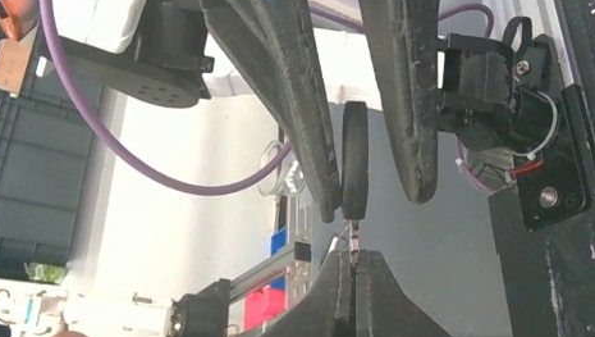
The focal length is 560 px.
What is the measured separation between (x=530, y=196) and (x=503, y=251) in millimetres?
62

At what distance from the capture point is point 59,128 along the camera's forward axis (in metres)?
2.365

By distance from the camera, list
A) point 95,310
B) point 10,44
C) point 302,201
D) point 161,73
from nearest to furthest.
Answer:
point 161,73 → point 302,201 → point 95,310 → point 10,44

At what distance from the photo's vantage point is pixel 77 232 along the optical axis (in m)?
2.261

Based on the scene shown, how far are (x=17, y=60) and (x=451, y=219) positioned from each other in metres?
2.273

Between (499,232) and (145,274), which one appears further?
(145,274)

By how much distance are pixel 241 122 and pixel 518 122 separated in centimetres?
215.1

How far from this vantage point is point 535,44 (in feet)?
1.837

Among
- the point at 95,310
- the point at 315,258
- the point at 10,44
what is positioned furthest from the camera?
the point at 10,44

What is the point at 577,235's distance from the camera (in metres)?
0.467

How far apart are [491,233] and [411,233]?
0.138 m

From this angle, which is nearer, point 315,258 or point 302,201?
point 315,258

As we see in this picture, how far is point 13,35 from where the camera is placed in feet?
8.148

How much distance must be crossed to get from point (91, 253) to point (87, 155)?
40.0 cm

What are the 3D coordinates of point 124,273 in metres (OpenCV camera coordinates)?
(-0.672, 0.416, 2.270)

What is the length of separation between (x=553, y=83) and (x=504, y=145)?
8.5 centimetres

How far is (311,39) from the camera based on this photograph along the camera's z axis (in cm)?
11.7

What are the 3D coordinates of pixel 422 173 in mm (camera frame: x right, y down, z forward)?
(28, 1, 120)

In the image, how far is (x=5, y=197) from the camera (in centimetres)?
221.8

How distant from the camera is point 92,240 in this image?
89.39 inches

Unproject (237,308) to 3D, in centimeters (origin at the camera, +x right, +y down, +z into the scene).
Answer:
(-11.6, 27.9, 112.3)

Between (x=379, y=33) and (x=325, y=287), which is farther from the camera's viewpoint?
(x=379, y=33)

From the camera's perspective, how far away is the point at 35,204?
7.355ft
